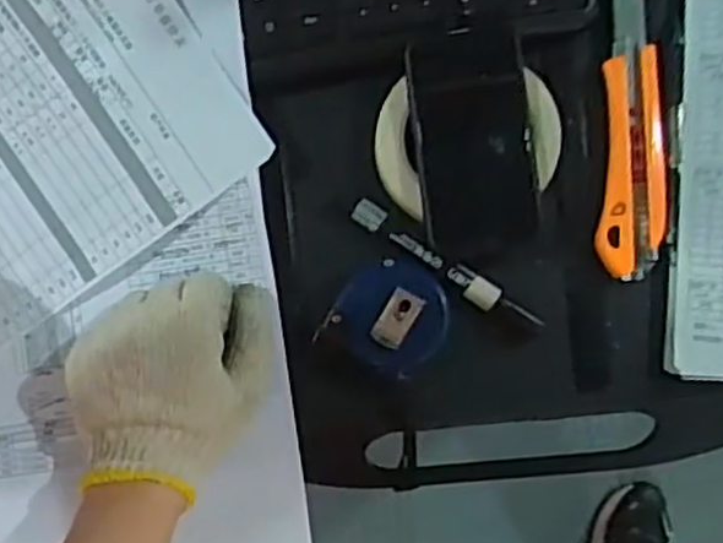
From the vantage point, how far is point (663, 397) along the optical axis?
0.551 m

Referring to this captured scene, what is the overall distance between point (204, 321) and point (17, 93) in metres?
0.192

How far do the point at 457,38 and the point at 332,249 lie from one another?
147 mm

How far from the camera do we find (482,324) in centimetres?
54.1

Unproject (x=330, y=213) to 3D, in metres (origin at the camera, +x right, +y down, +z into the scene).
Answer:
(-0.021, -0.035, 0.545)

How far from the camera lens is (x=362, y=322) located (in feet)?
1.704

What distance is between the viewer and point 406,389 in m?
0.526

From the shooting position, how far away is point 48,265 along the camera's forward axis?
531 millimetres

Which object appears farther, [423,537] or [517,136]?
[423,537]

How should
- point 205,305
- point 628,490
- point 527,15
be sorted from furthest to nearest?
point 628,490, point 527,15, point 205,305

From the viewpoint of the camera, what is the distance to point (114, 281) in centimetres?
53.4

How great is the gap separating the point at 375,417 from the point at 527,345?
102 millimetres

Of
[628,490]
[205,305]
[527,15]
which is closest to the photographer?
[205,305]

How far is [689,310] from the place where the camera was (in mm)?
545

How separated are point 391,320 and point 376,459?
9.7cm

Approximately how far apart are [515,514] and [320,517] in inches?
12.33

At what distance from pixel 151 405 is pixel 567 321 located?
0.844ft

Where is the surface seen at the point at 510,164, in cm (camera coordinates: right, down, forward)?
(8.6, -6.2, 54.3)

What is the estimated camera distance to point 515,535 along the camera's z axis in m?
1.420

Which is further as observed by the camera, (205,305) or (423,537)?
(423,537)

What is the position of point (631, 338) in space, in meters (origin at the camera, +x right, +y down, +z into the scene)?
(0.162, 0.043, 0.556)

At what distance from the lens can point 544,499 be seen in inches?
55.80

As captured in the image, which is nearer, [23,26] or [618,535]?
[23,26]
